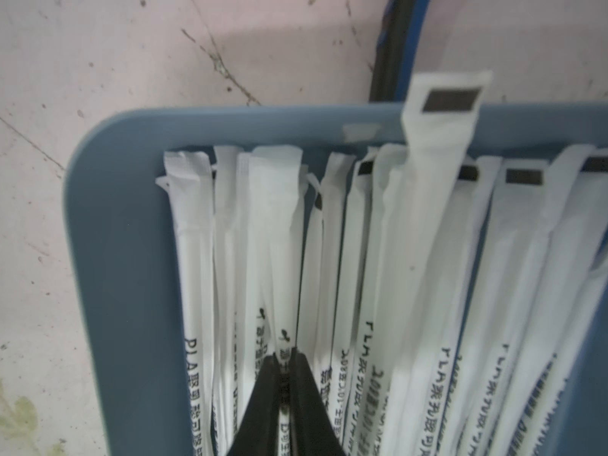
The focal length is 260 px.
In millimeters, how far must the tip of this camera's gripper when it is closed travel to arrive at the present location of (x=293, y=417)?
23

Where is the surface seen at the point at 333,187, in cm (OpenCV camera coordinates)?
(1.0, -1.3, 8.9)

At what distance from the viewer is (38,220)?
0.107 m

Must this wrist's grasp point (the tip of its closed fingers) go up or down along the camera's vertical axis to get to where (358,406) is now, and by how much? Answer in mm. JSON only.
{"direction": "down", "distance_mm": 20}

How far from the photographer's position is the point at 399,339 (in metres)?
0.095

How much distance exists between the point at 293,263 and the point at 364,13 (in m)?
0.083

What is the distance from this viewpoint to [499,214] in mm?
95

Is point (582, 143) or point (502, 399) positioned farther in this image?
point (502, 399)

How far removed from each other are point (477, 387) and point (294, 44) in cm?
14.4

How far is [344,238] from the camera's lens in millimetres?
95

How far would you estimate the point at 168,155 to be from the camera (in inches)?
3.23

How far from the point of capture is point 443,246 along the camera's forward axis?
0.318 ft

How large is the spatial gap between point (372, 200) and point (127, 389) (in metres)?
0.106

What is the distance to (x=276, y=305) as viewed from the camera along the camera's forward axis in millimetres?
89

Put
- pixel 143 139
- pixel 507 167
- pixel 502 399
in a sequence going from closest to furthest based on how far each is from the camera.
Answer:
pixel 143 139, pixel 507 167, pixel 502 399

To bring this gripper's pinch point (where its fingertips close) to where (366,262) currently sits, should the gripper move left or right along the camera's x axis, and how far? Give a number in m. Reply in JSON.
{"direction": "right", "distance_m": 0.031}

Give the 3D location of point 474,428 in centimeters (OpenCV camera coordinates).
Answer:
(7.0, 7.8, 11.4)

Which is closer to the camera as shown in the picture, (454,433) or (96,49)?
(96,49)

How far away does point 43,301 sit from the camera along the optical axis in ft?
0.381

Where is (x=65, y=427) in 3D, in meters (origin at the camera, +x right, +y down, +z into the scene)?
(-0.136, 0.106, 0.134)

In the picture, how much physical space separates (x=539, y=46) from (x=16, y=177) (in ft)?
0.687

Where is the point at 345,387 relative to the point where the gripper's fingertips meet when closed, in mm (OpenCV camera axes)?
(25, 13, 14)

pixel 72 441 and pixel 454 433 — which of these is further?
pixel 72 441

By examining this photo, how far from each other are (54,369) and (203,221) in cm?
12.7

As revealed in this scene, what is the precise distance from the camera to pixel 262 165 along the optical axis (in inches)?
3.05

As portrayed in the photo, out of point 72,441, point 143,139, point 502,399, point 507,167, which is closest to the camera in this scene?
point 143,139
